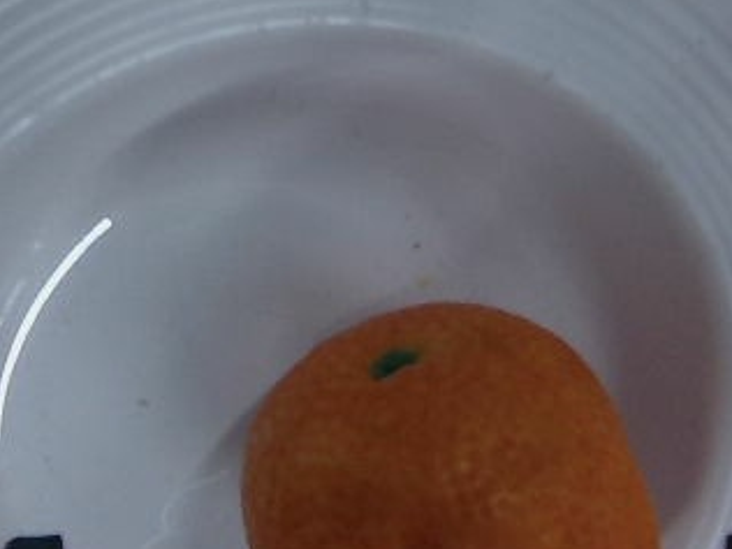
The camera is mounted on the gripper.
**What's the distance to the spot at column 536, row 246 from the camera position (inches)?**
9.3 inches.

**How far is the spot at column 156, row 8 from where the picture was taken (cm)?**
18.6 centimeters.

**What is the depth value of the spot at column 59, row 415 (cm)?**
22.6 centimeters.

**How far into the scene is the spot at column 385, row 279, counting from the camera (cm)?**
23.5 centimeters.

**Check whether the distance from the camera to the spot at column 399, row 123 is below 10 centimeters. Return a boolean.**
False

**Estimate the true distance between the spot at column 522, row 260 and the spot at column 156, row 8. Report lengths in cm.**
9.9 centimeters.

